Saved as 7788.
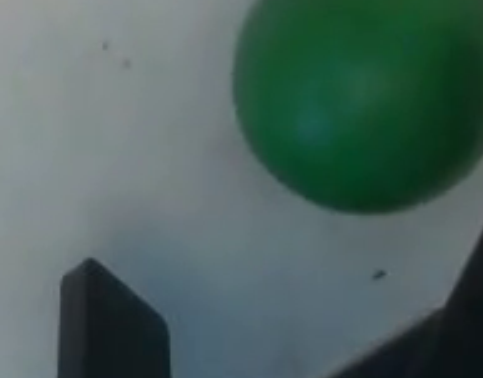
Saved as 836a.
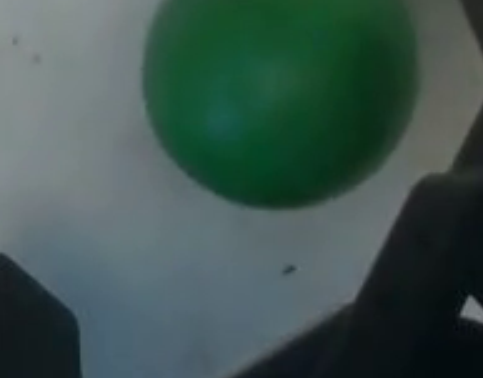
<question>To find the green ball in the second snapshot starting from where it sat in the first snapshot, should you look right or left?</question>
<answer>Left.</answer>
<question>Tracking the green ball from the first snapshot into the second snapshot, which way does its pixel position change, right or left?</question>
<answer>Left.</answer>
